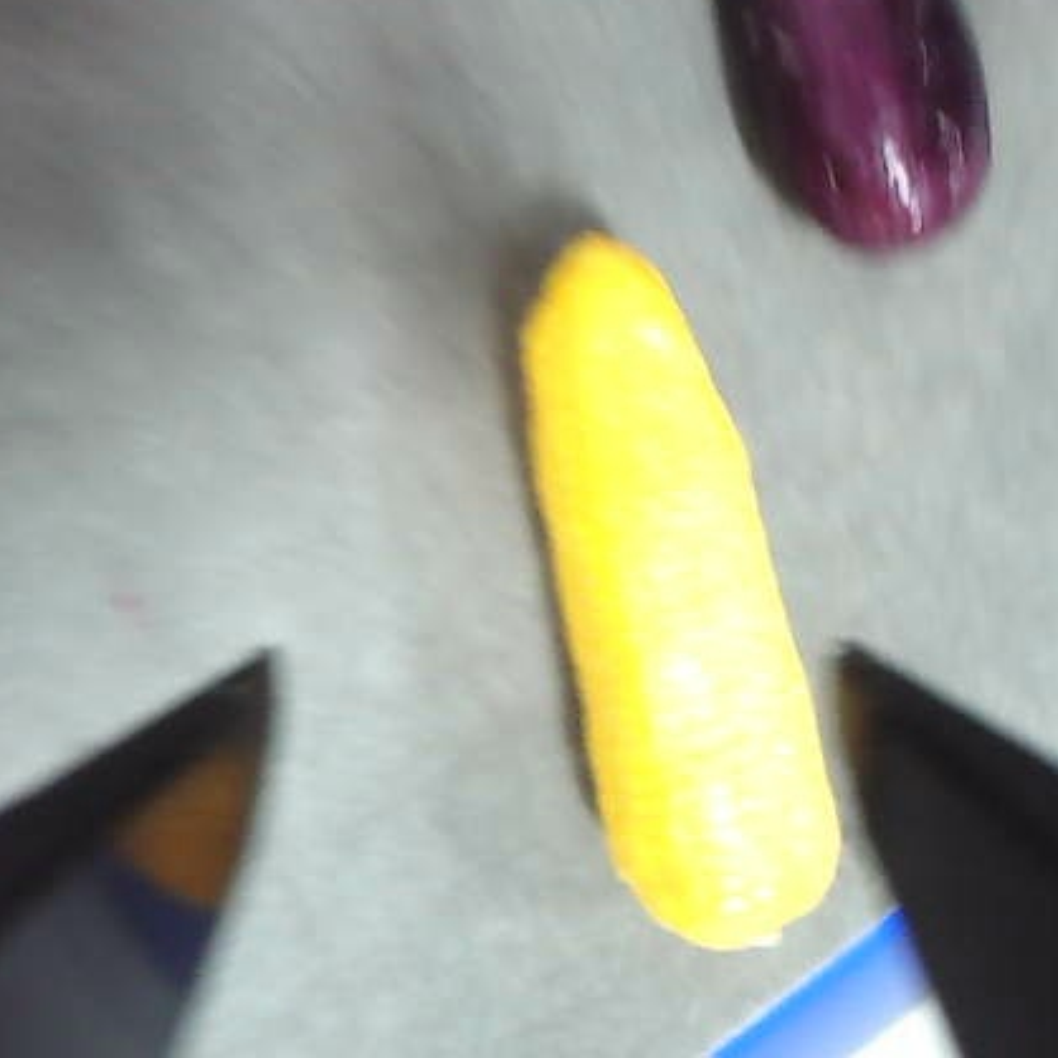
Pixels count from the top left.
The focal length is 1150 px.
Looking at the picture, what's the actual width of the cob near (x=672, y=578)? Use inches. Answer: 1.6 in.
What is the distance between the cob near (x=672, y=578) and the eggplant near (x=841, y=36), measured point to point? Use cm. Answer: 10.9 cm.
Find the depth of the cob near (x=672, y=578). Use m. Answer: 0.205 m.
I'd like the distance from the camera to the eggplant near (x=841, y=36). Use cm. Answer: 22.1 cm.
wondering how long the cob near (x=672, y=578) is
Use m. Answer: 0.135 m.
